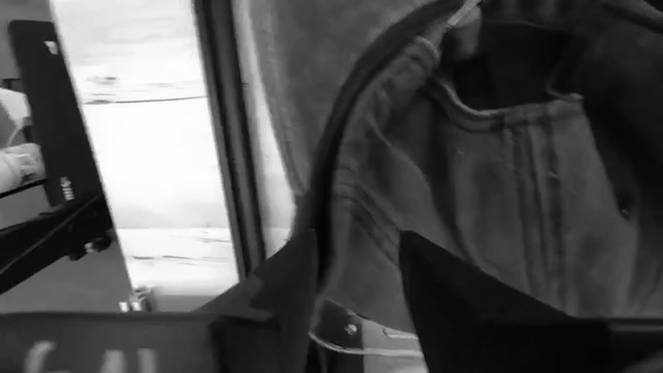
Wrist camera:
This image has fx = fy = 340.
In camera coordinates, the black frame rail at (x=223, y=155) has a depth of 252 millimeters.
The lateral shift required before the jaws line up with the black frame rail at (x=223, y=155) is 94 millimeters to the left.
